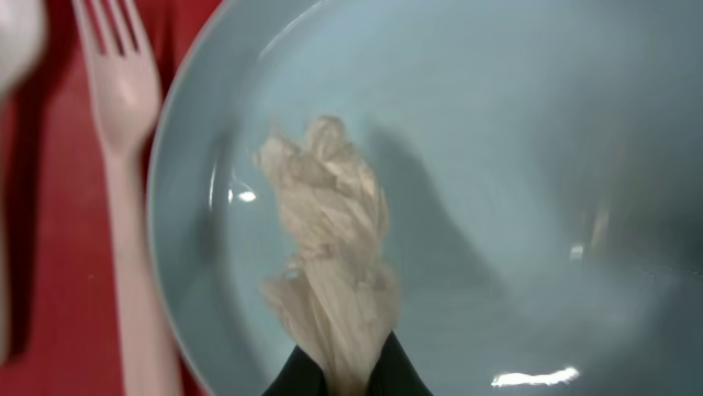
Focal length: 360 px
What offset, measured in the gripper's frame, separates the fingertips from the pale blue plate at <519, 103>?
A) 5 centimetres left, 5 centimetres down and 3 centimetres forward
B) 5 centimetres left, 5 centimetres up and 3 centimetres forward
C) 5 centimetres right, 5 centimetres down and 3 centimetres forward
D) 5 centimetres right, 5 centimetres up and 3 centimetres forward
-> D
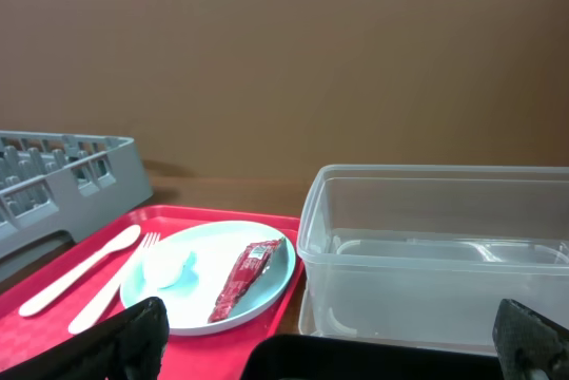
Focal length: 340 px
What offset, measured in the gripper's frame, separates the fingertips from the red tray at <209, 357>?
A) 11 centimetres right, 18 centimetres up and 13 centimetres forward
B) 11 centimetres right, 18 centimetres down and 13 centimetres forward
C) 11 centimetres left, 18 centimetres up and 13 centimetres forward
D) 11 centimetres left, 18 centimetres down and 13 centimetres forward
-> D
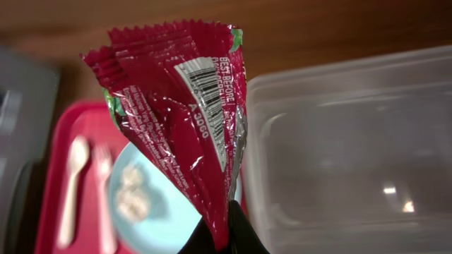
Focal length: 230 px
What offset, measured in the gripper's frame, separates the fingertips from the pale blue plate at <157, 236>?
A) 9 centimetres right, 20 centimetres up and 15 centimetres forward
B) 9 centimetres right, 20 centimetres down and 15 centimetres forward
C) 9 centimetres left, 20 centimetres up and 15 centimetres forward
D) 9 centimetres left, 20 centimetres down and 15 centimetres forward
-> D
